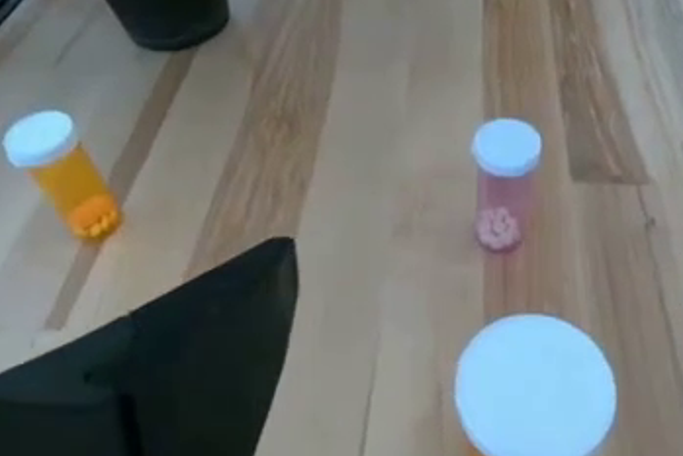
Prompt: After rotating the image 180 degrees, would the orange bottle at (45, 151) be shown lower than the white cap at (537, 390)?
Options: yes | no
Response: yes

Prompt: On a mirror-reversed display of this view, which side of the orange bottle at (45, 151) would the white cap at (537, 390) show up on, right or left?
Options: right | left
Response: left

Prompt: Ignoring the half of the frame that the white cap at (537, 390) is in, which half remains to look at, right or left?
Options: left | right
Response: left

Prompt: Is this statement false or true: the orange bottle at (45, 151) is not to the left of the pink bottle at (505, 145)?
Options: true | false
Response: false

